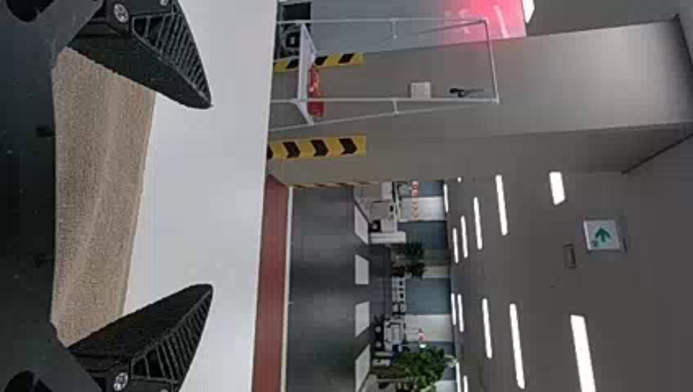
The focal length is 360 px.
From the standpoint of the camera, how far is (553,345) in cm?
423.4

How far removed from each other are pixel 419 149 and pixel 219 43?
191.1cm

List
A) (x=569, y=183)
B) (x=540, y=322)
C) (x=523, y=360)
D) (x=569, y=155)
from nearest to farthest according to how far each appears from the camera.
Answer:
1. (x=569, y=155)
2. (x=569, y=183)
3. (x=540, y=322)
4. (x=523, y=360)

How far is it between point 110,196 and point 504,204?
6.494 metres

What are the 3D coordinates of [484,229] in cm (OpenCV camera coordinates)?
(295.9, 78.0, 789.5)

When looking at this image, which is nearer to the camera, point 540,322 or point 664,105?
point 664,105

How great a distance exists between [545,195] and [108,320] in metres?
4.749

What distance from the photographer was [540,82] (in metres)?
2.148

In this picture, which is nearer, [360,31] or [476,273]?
[360,31]

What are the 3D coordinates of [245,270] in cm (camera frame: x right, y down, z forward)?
(-16.6, 11.9, 55.6)

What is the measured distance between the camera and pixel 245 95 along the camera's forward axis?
584 millimetres

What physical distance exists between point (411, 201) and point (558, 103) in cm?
1125.7

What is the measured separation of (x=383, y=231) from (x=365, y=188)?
2542 mm

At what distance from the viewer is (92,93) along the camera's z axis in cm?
29.2

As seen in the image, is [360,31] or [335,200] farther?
[335,200]

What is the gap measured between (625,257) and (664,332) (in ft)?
1.914

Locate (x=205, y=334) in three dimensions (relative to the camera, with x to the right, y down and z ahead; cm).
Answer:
(-18.4, 17.5, 44.3)

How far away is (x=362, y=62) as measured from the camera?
243.3 centimetres

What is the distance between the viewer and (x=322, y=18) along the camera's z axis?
2.496m

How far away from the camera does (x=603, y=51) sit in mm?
2129

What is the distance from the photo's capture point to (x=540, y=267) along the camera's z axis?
4.584 m

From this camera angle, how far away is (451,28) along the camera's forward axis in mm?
2248

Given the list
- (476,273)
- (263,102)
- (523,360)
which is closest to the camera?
(263,102)
